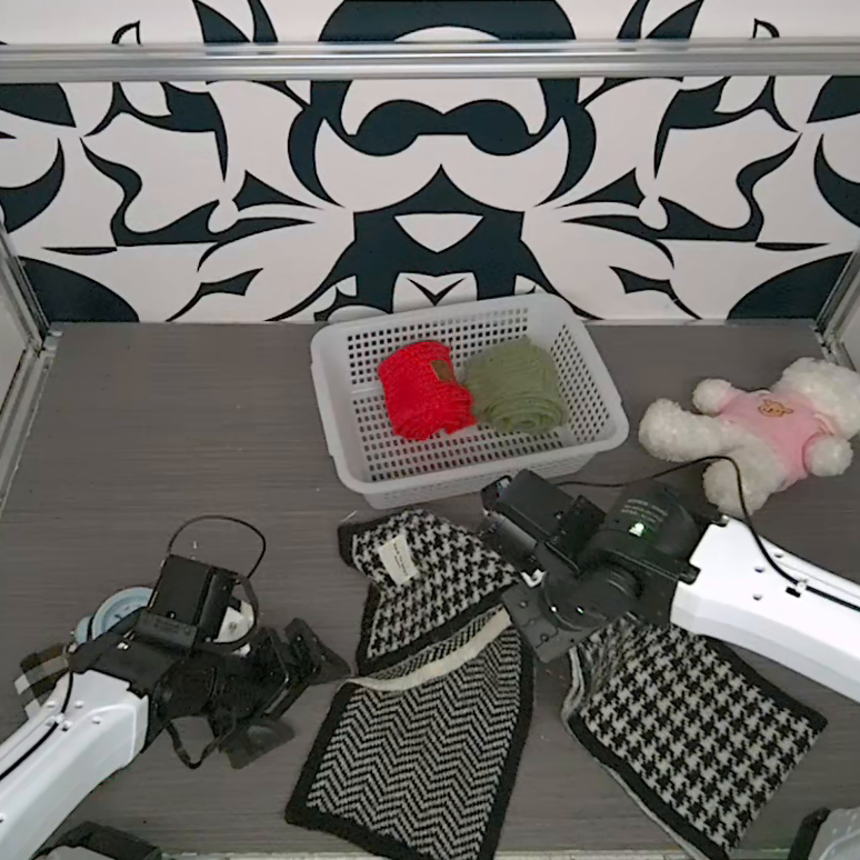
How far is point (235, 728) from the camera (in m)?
0.752
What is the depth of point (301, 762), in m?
0.841
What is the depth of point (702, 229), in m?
1.144
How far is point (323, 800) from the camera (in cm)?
82.0
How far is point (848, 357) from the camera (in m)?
1.250
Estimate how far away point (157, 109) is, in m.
0.997
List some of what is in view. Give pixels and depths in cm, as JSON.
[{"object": "red knitted scarf", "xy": [421, 405], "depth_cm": 104.1}, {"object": "green knitted scarf", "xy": [516, 386], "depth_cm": 106.1}]
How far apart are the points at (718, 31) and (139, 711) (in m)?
0.899
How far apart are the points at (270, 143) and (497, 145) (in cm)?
28.0
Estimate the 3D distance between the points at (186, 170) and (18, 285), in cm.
31.0
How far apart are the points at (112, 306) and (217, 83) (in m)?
0.394
